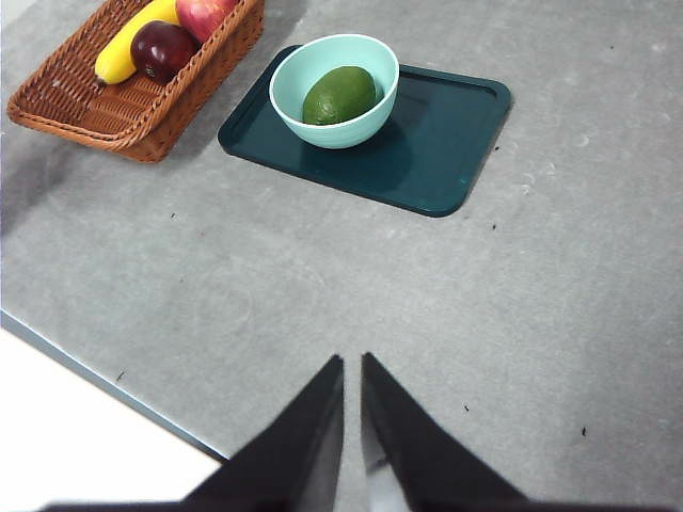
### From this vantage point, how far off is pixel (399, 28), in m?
0.554 m

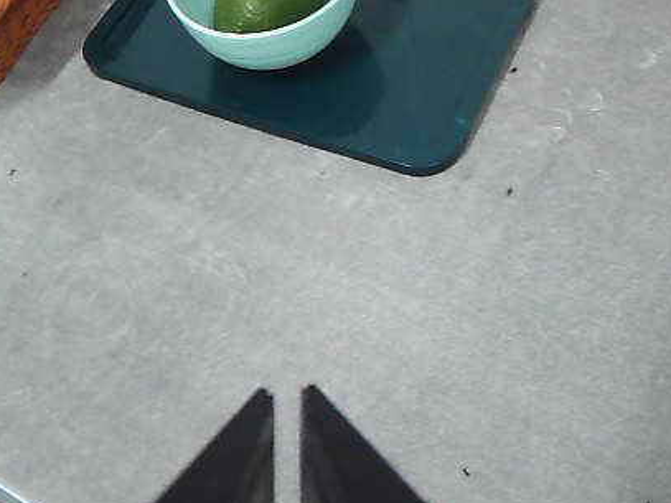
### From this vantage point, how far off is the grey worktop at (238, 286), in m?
0.398 m

